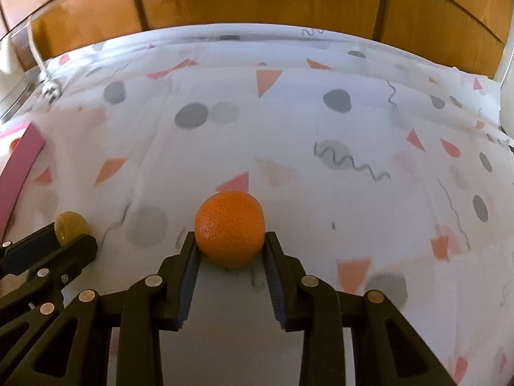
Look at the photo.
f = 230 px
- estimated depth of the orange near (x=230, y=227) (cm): 9.9
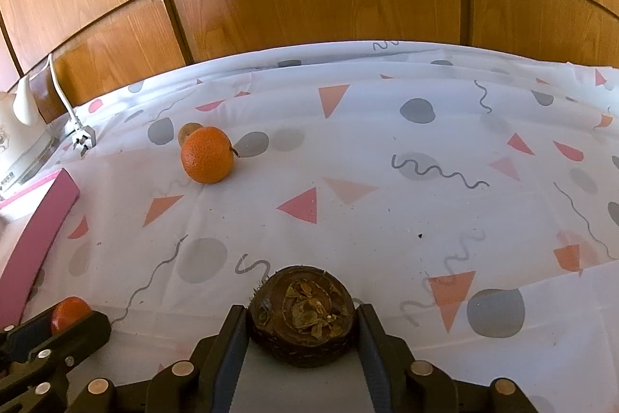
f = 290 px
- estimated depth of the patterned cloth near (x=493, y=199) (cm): 15.1
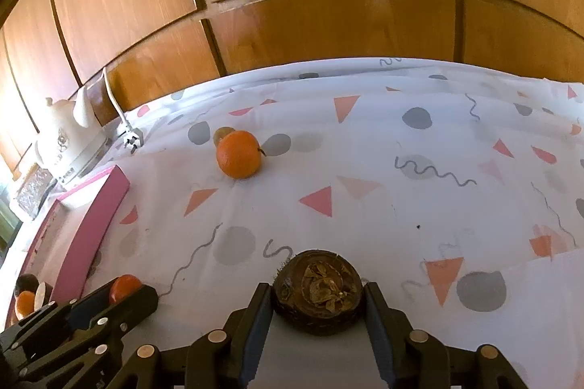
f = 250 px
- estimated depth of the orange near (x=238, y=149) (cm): 18.0
